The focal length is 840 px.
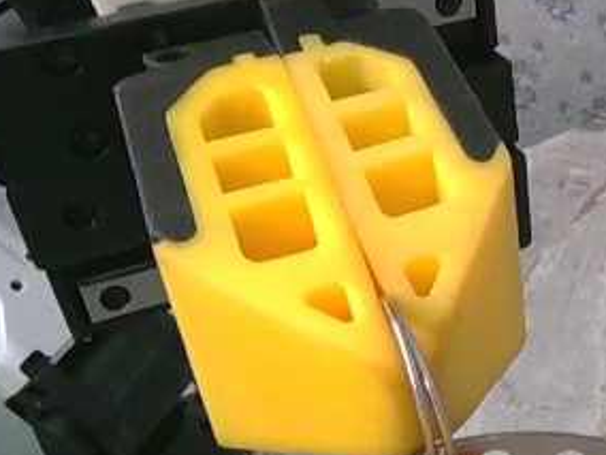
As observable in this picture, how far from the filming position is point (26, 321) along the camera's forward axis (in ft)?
1.456

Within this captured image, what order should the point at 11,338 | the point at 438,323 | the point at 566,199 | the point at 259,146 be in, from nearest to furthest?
the point at 438,323
the point at 259,146
the point at 11,338
the point at 566,199

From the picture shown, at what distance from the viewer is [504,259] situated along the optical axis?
0.114 metres

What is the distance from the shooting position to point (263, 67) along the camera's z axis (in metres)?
0.133

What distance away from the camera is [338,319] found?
0.346ft

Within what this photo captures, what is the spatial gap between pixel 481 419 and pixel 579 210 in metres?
0.194

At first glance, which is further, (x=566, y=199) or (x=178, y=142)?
(x=566, y=199)

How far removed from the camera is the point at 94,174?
0.161 m

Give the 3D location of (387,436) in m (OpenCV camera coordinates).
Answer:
(0.010, 0.025, 0.102)

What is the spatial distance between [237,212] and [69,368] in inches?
14.14

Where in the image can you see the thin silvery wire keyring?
[425, 396]

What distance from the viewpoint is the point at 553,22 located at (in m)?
0.694

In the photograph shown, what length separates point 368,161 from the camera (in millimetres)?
117

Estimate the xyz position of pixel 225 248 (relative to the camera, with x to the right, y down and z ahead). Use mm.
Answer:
(-9, 3, 110)

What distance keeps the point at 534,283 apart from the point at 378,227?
1.534 feet

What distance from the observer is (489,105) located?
173mm

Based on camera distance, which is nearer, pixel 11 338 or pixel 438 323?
pixel 438 323
